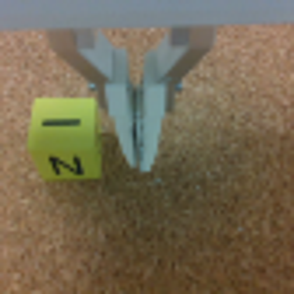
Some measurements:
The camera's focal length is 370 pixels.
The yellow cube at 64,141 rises 1.5 in from the tabletop.
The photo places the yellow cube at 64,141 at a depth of 7.5 in.
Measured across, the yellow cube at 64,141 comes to 1.3 in.
